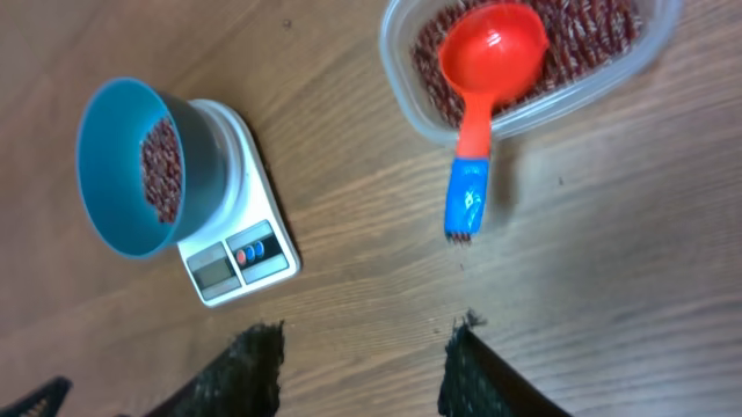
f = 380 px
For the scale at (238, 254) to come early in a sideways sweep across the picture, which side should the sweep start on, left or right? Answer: Left.
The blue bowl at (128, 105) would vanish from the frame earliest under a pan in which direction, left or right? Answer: Right.
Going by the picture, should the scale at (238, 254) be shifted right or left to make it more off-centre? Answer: Left.
